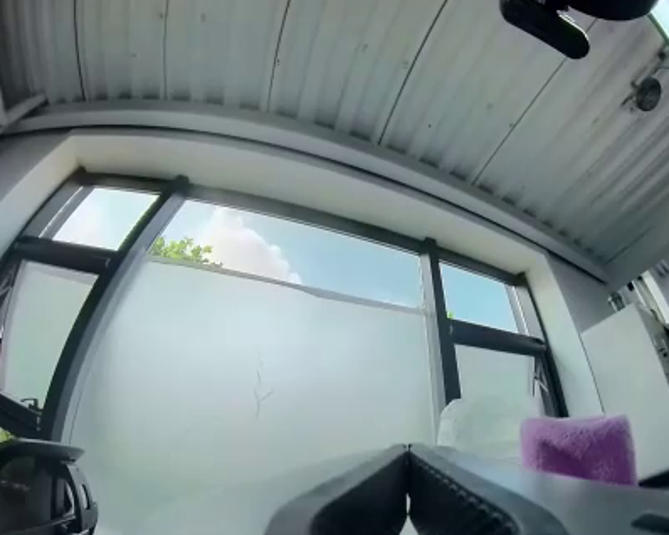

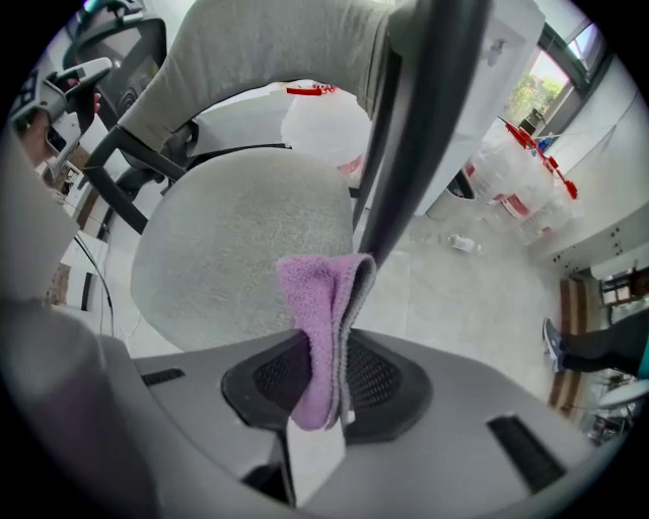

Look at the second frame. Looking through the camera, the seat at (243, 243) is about 17 cm away.
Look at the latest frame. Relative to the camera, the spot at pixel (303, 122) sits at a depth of 35 cm.
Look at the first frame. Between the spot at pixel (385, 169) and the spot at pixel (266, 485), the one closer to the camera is the spot at pixel (266, 485).
